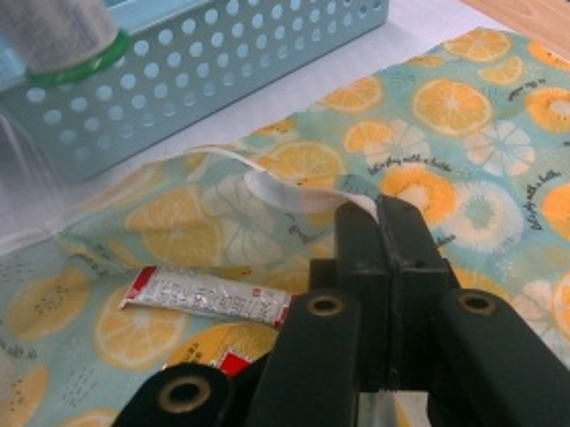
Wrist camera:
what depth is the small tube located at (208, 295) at The depth is 21.6cm.
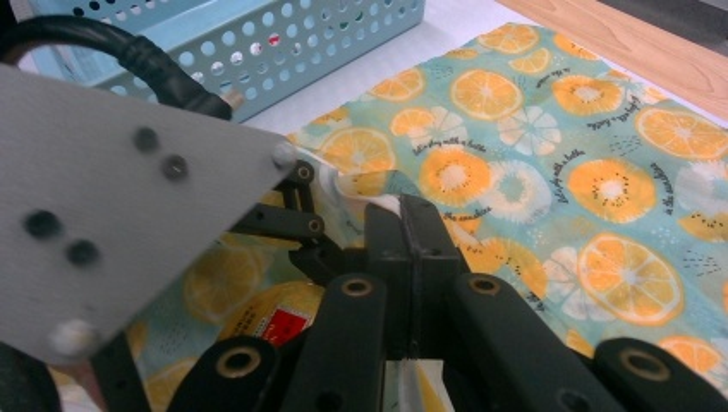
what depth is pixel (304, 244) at The depth is 15.6cm.
